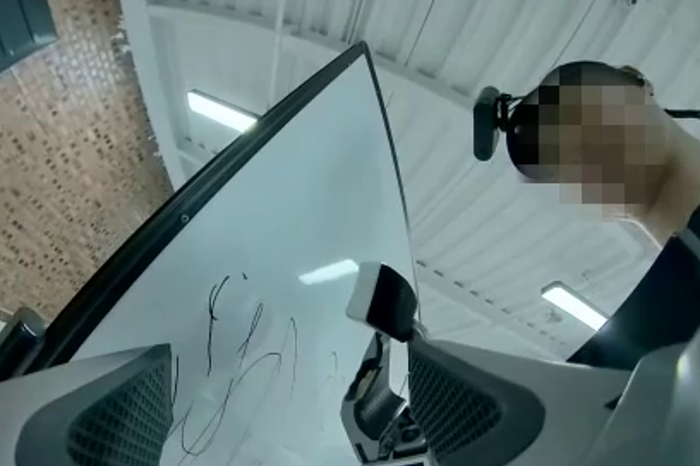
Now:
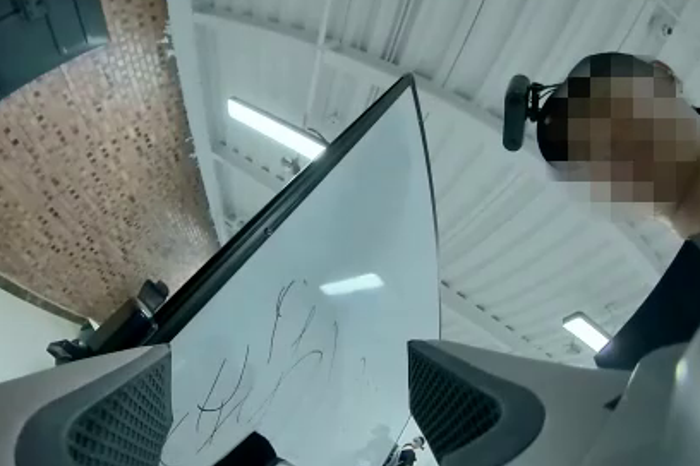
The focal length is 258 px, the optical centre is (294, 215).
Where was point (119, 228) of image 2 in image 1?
[87, 236]
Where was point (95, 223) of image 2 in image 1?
[61, 233]
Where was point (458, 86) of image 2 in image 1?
[421, 64]
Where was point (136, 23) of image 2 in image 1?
[88, 19]
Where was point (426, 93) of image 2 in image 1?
[388, 73]
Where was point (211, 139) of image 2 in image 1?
[176, 136]
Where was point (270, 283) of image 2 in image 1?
[197, 279]
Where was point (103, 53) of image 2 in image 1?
[55, 54]
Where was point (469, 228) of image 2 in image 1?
[440, 207]
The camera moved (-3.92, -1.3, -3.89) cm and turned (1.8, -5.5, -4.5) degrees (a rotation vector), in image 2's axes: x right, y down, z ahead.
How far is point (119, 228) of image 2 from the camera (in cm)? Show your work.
In image 1: (87, 236)
Lens distortion: too large to triangulate
Estimated depth ≈ 248.2 cm
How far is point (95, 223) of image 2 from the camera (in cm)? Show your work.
In image 1: (61, 233)
Lens distortion: too large to triangulate
Estimated depth ≈ 218.6 cm
